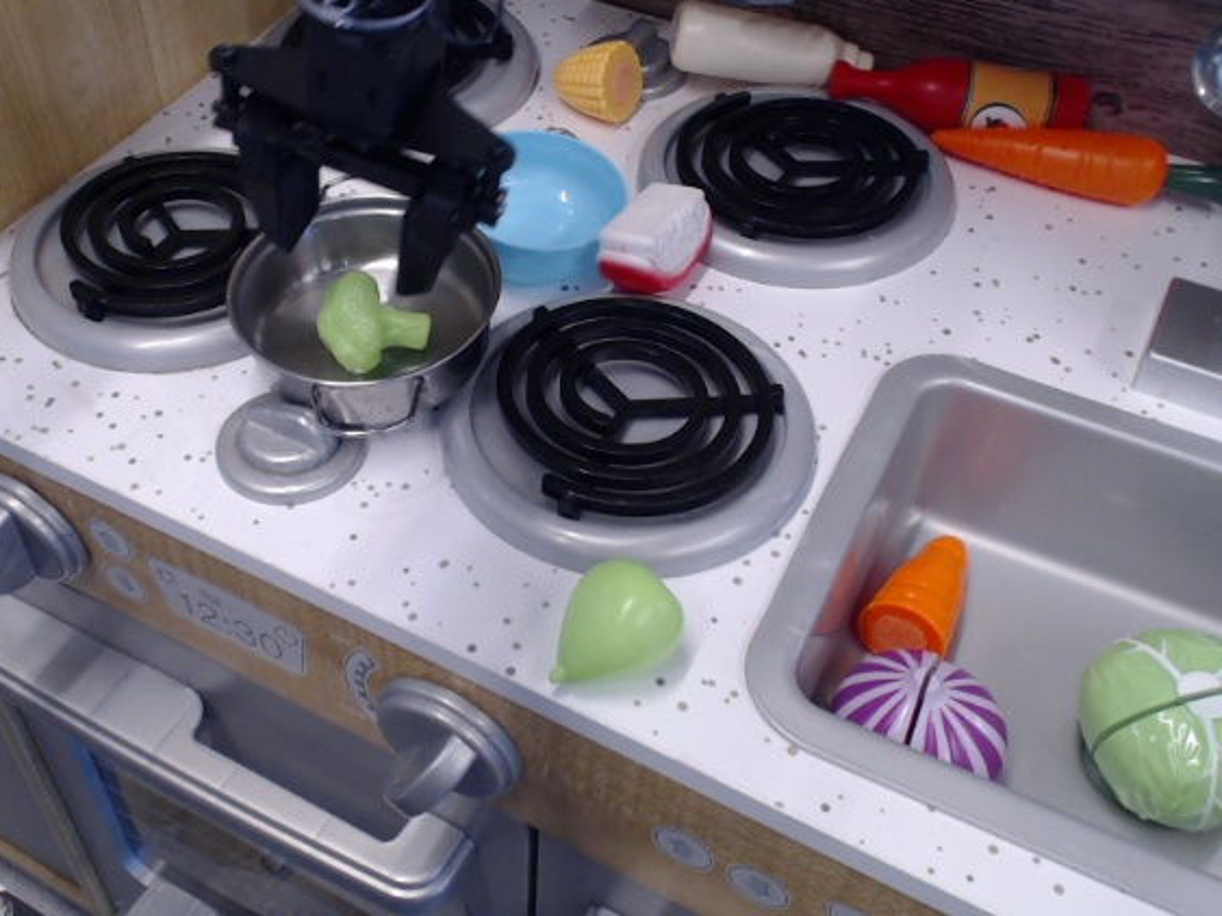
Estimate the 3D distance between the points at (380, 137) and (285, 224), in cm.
6.6
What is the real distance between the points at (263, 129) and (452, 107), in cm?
6.1
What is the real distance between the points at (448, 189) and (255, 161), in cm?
6.6
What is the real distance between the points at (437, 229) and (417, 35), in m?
0.06
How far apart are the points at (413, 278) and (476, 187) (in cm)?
4.2
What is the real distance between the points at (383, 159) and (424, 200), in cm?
2.3
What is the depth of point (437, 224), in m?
0.42
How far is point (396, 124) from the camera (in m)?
0.41
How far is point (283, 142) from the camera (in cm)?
42.6
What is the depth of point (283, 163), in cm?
43.2
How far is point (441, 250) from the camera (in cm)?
43.1
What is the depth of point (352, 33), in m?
0.37
